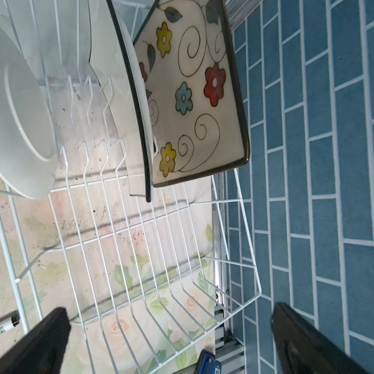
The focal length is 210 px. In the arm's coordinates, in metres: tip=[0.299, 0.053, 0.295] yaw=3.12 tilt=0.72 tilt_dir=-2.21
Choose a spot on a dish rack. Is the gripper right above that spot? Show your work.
Dish rack: at (122, 237)
Where the gripper would land: (86, 244)
Error right in the image ~ 0.061 m
Error up in the image ~ 0.007 m
Image right, in the arm's axes = (cos(yaw), sin(yaw)) = (cos(3.12), sin(3.12)) = (-1.000, 0.022)
Image up, in the arm's axes = (-sin(yaw), cos(yaw)) = (-0.022, -1.000)
Move = error right * image right + error up * image up = 0.061 * (-1.000, 0.022) + 0.007 * (-0.022, -1.000) = (-0.061, -0.006) m
Target = tip + move = (0.299, 0.053) + (-0.061, -0.006) = (0.238, 0.047) m
Length of the move = sqrt((-0.061)**2 + (-0.006)**2) = 0.061 m
Lined up (within 0.02 m)? 0.061 >= 0.02, so no
